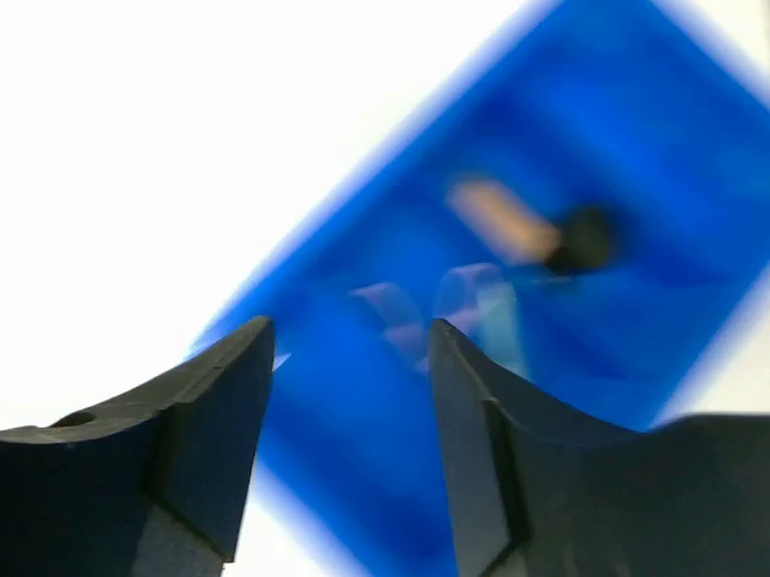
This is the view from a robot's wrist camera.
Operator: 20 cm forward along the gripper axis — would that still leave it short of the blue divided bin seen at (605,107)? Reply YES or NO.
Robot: YES
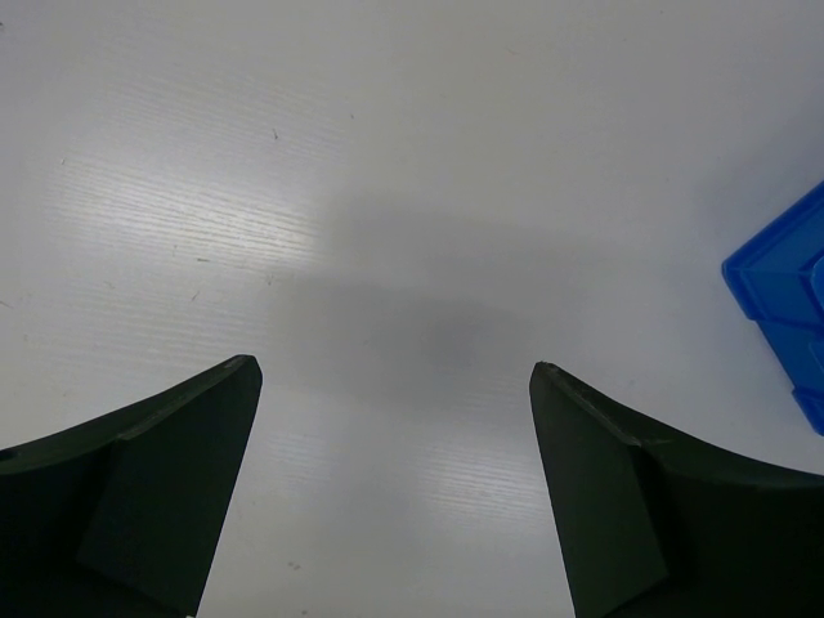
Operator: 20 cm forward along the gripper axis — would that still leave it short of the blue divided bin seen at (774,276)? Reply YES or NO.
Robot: NO
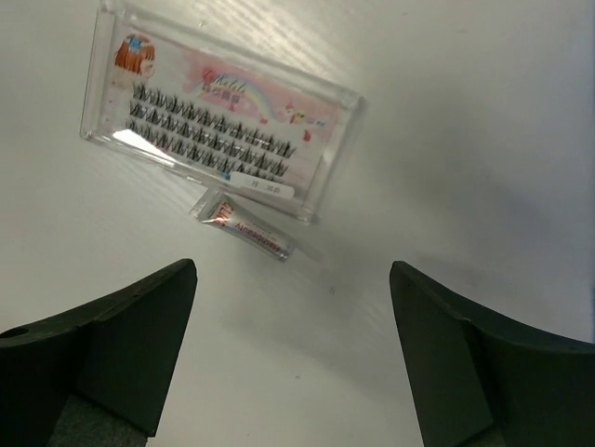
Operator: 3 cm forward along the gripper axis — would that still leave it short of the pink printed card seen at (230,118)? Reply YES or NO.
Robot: YES
